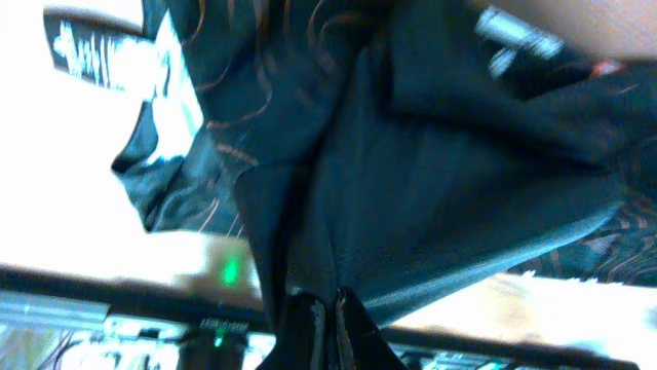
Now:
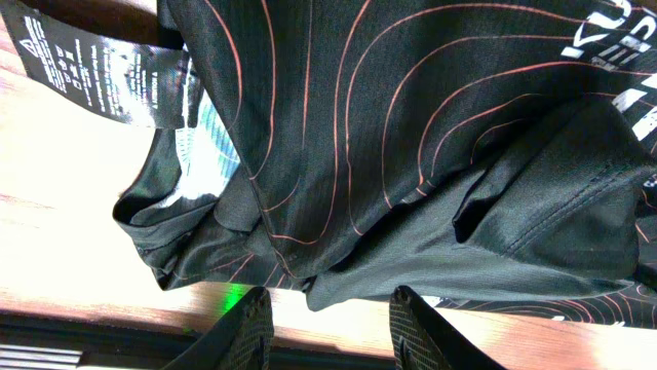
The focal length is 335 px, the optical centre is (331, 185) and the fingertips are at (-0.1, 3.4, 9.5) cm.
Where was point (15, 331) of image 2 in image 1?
[52, 287]
